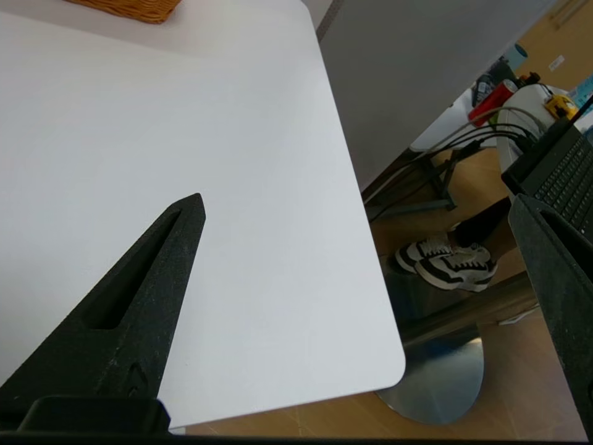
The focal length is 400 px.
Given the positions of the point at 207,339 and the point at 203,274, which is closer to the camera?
the point at 207,339

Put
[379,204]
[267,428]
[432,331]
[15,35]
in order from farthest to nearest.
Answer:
[379,204], [432,331], [267,428], [15,35]

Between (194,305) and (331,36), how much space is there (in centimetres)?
71.5

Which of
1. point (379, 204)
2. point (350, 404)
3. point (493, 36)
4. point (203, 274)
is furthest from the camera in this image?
point (379, 204)

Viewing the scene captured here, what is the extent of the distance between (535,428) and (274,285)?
5.086 ft

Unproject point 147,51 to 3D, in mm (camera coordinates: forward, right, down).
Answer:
(454, -165, -189)

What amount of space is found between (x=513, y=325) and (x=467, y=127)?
948mm

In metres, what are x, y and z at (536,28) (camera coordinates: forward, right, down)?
(2.121, 1.324, -1.070)

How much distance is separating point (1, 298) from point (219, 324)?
0.505 ft

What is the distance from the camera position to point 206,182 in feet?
1.33

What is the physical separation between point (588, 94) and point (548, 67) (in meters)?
1.70

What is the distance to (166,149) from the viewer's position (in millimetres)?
404

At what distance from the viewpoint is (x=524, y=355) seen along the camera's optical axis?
5.150ft

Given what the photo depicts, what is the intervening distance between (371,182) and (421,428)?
78.2 cm

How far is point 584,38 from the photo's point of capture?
200.1 centimetres

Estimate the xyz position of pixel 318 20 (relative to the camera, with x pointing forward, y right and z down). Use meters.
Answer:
(0.674, 0.038, -0.340)

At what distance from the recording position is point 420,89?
0.86m

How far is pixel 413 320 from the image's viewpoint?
4.351 feet

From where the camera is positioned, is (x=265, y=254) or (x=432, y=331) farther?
(x=432, y=331)

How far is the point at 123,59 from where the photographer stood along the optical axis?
17.12 inches

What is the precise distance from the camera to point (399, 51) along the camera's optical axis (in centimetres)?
81.7

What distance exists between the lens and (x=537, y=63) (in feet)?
7.19

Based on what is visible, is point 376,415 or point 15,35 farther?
point 376,415
